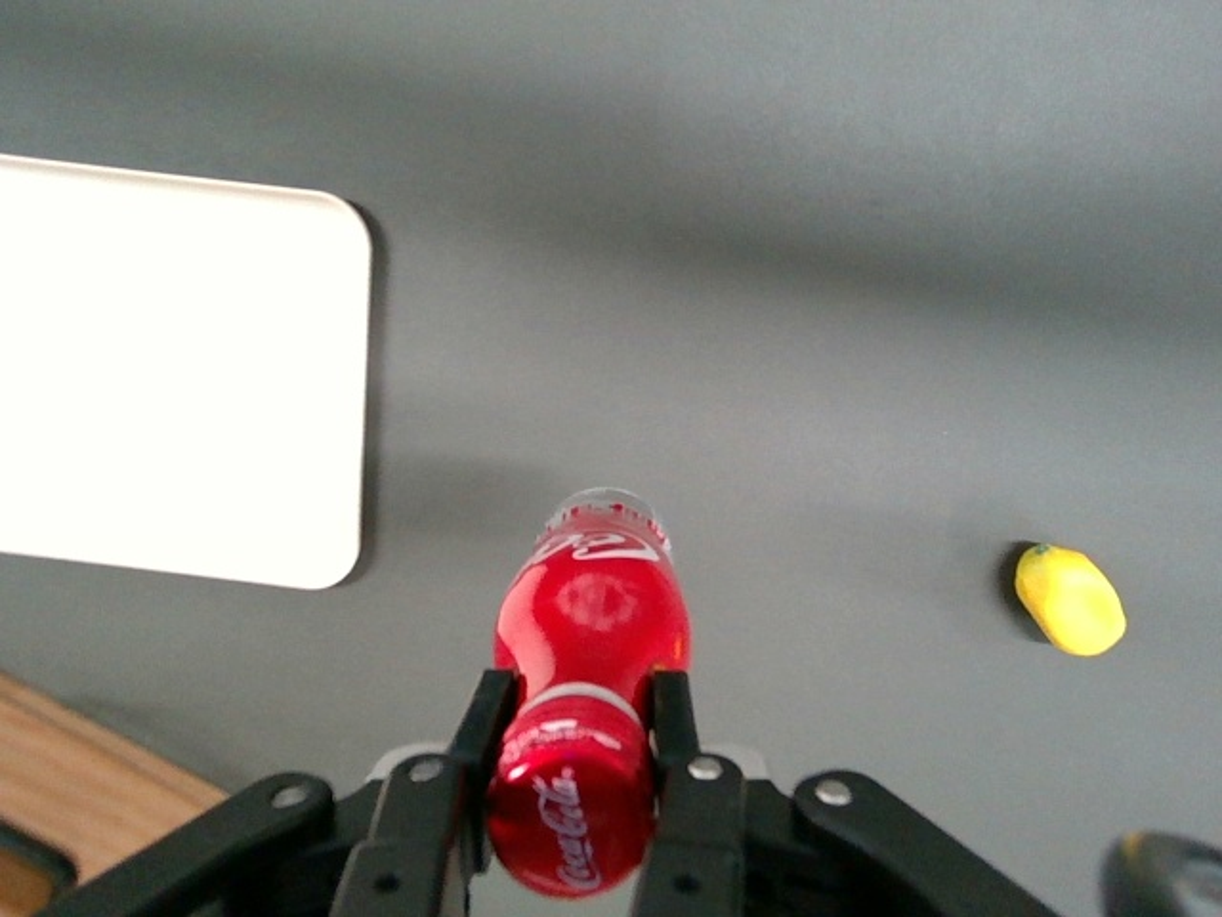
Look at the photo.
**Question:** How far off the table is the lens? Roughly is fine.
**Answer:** 0.48 m

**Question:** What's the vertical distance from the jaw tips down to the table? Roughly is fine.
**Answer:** 0.34 m

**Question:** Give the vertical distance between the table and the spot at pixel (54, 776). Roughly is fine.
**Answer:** 0.05 m

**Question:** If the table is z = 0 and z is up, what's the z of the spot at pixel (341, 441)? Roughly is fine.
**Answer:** 0.00 m

